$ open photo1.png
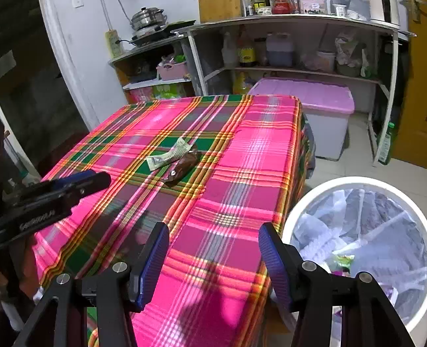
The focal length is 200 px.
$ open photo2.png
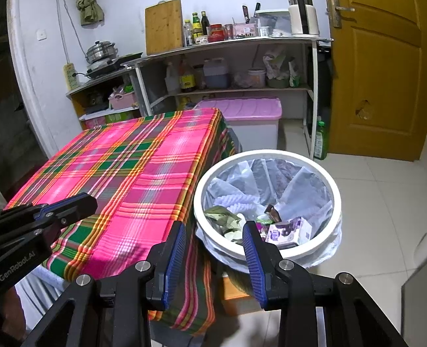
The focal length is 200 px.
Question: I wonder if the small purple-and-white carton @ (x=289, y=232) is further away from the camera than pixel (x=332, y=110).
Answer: No.

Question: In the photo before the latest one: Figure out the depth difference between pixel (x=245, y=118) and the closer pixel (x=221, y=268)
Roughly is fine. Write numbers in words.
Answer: Twenty-one centimetres.

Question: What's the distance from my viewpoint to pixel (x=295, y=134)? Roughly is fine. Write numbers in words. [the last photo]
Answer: One hundred forty-three centimetres.

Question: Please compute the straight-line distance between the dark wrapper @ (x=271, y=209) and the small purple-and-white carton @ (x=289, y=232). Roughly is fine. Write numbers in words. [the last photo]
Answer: Fifteen centimetres.

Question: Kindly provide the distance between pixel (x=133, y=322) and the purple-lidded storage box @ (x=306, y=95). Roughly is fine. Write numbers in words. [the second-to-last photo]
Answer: One hundred two centimetres.

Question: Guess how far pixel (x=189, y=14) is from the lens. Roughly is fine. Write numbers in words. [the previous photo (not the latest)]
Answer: One hundred eighteen centimetres.

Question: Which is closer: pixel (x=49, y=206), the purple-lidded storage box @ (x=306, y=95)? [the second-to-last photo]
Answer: Pixel (x=49, y=206).

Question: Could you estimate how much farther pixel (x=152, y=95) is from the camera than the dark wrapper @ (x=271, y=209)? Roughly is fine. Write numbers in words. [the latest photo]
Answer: Eighty-one centimetres.

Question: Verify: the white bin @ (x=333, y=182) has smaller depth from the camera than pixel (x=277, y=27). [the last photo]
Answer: Yes.

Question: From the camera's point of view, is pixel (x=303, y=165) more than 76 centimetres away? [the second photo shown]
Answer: No.

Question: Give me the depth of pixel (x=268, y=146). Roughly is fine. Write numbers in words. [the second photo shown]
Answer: One hundred ten centimetres.

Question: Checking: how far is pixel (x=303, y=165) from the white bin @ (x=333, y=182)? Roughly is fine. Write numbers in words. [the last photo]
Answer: Eight centimetres.

